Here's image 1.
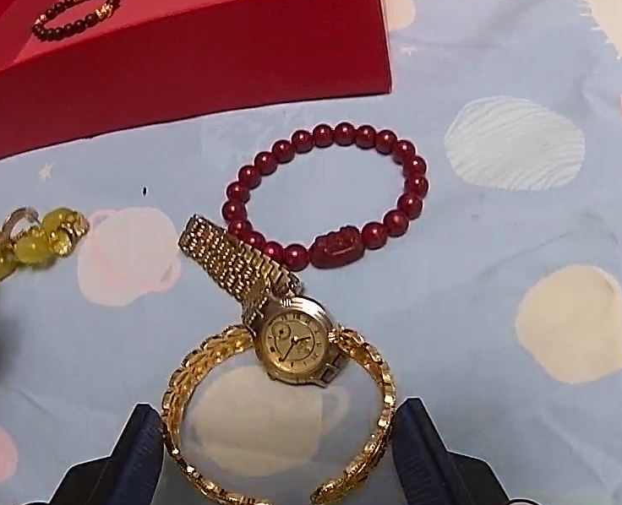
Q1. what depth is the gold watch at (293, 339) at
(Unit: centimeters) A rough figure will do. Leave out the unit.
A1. 13

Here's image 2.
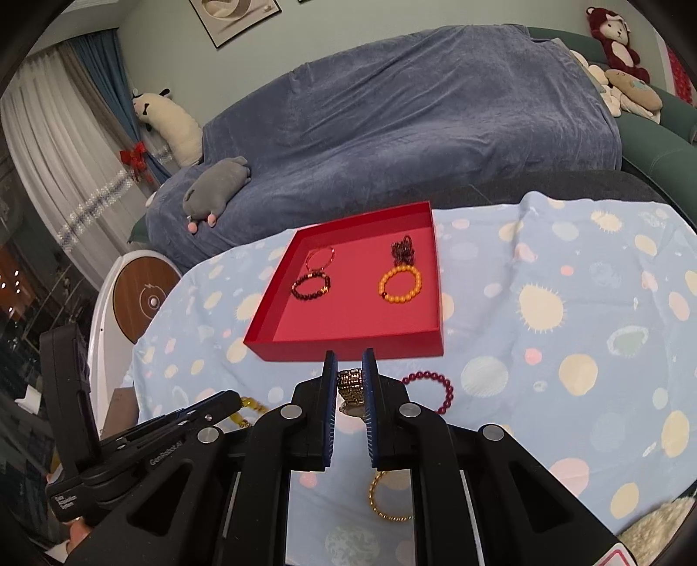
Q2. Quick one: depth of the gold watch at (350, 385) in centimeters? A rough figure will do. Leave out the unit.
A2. 12

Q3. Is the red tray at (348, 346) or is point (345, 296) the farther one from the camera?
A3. point (345, 296)

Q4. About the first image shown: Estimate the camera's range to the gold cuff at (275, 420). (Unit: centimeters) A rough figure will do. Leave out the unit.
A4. 13

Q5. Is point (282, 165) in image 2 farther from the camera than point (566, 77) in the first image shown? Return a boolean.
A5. True

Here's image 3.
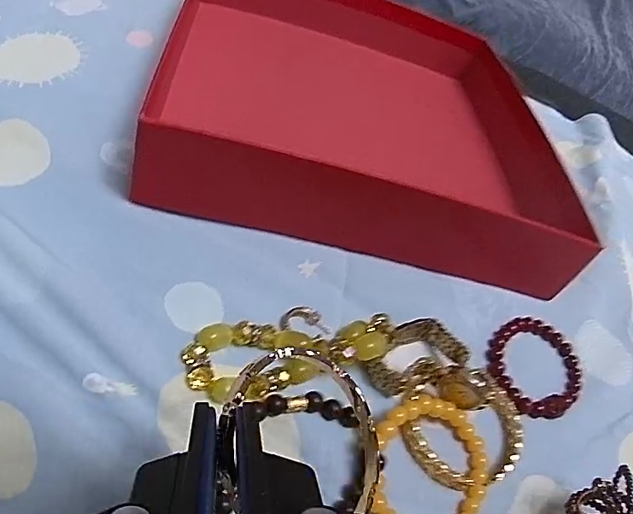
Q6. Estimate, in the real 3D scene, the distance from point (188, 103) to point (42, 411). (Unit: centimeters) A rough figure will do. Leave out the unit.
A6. 19

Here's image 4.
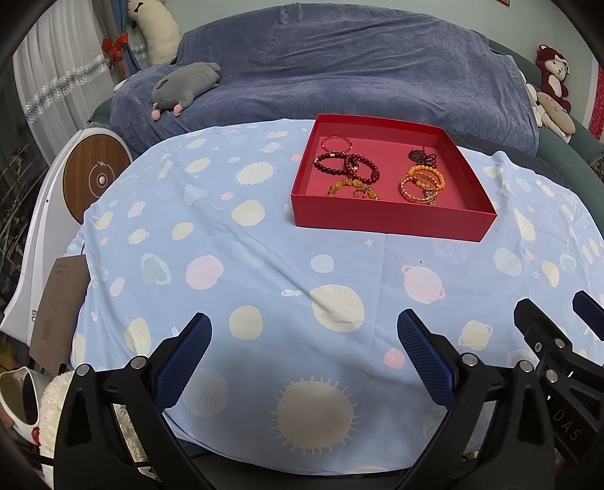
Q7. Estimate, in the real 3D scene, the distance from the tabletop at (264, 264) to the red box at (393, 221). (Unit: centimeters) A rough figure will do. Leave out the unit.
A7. 14

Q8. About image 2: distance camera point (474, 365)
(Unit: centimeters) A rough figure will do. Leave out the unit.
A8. 24

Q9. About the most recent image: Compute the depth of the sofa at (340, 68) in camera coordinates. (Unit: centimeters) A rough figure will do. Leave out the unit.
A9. 92

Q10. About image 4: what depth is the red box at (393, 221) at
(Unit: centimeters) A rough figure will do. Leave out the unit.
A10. 24

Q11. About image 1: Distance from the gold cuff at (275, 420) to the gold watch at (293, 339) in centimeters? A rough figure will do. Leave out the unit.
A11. 2

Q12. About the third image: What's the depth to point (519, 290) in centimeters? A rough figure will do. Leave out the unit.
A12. 28

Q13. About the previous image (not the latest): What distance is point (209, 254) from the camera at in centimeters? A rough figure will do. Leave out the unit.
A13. 22

